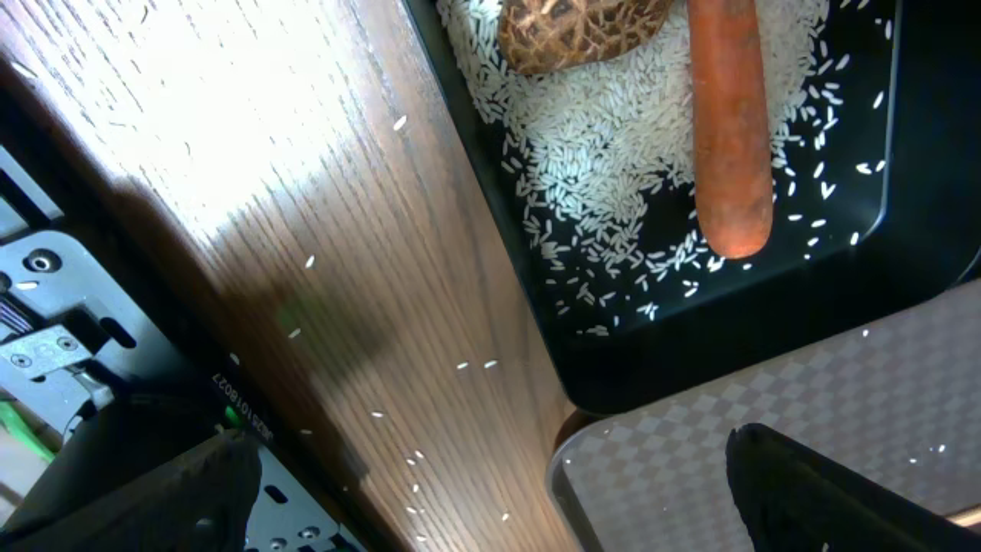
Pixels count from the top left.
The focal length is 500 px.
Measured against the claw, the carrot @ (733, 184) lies right.
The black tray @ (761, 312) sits 20.0 centimeters from the gripper's fingertips.
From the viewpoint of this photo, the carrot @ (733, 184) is 18.9 centimeters away.
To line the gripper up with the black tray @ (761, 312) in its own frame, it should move 13.2 centimeters right and 5.1 centimeters down.
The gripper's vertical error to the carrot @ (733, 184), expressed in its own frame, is 2.1 centimeters up.
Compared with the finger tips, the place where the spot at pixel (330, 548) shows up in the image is lower.
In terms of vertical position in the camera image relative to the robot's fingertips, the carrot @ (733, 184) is further up.
